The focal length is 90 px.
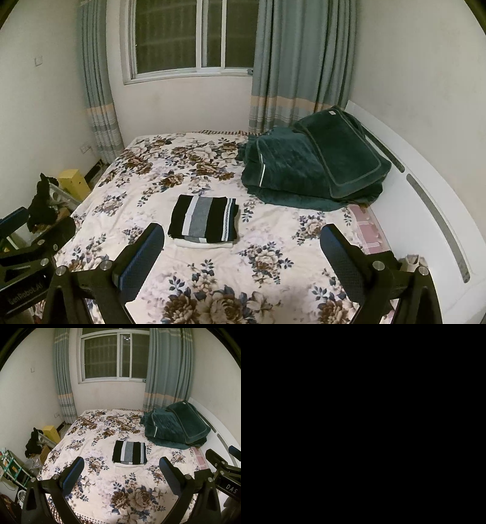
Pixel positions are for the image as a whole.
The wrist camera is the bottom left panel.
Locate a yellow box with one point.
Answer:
(51, 432)

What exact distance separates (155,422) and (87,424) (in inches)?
32.52

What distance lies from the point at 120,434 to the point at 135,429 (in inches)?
8.24

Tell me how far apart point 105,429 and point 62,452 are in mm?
543

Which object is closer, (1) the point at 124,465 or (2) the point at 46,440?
(1) the point at 124,465

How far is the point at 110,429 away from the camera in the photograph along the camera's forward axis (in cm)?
108.3

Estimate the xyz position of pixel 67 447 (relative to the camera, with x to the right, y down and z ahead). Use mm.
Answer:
(-504, 176, 803)

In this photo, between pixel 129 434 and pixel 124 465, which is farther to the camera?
pixel 129 434

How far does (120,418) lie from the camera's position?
1.29 meters

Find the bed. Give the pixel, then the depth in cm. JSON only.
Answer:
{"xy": [105, 486], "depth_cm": 56.8}

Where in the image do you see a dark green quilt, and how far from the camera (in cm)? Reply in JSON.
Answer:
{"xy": [175, 429], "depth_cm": 86.0}

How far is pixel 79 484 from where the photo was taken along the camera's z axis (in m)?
0.55

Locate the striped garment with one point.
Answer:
(129, 452)

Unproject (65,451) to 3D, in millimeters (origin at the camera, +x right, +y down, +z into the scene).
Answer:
(-498, 208, 755)

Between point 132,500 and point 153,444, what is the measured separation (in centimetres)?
59.2

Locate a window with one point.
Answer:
[114,356]

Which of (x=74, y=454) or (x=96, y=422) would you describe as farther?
(x=96, y=422)

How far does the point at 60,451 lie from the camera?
0.75m

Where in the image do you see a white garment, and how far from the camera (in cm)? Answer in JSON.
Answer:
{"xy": [127, 466], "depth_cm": 71.0}

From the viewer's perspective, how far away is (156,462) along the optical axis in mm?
746

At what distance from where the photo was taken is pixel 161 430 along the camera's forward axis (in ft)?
2.94

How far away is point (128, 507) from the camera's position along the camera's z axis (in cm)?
44.1

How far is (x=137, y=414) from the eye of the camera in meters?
1.38
